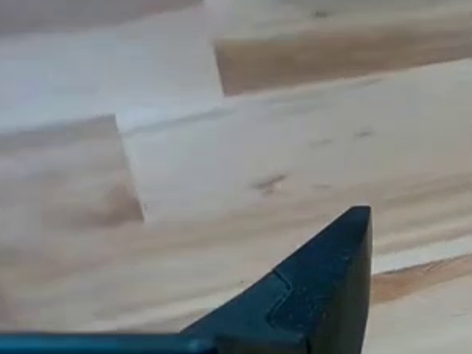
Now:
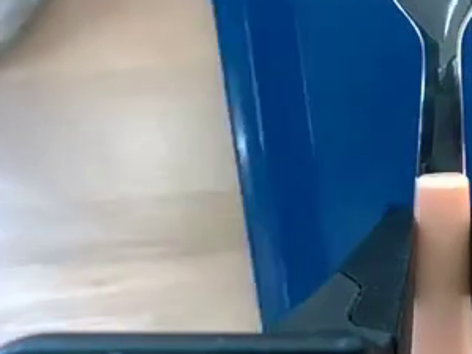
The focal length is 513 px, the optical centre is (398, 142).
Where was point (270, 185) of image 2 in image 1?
out of view
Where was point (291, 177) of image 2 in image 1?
out of view
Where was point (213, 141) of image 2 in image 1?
out of view
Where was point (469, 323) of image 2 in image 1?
moved
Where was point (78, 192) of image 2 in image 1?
out of view
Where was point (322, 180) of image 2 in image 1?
out of view
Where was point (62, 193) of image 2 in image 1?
out of view
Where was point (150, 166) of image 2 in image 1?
out of view
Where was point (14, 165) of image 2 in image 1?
out of view
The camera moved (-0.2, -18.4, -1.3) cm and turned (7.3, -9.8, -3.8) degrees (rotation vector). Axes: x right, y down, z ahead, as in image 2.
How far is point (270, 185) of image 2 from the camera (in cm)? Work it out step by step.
Same point in image 1: out of view, so can't triangulate
Depth by eye: about 16.8 cm
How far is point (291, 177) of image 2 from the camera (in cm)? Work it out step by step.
Same point in image 1: out of view, so can't triangulate
Depth by eye: about 17.6 cm
